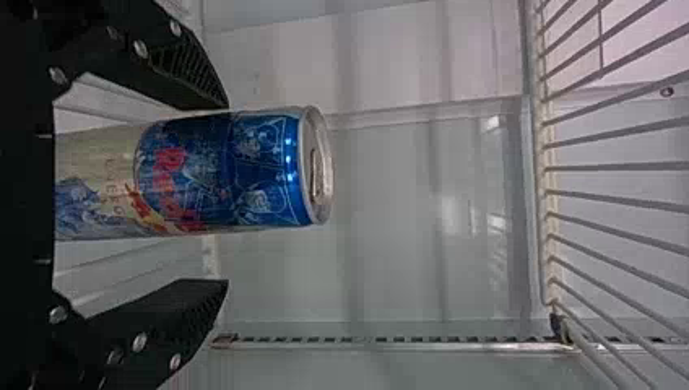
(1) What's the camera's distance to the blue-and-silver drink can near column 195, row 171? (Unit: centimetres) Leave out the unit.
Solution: 13.5
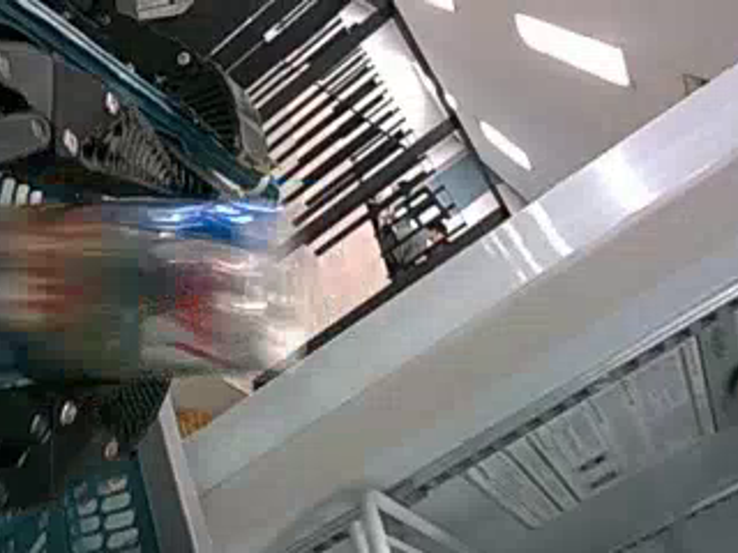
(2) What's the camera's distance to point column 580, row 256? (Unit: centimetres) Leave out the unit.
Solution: 21.0
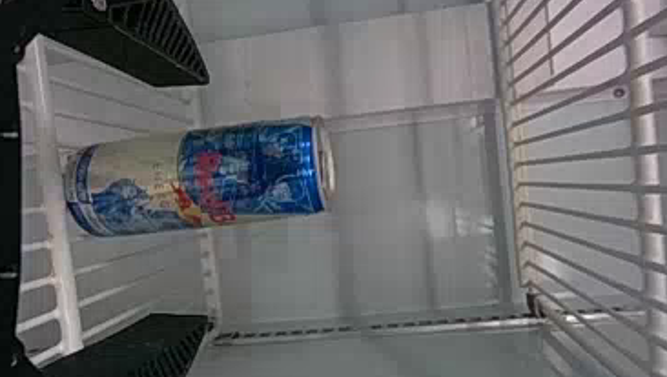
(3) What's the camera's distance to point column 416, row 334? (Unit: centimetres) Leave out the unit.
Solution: 32.1
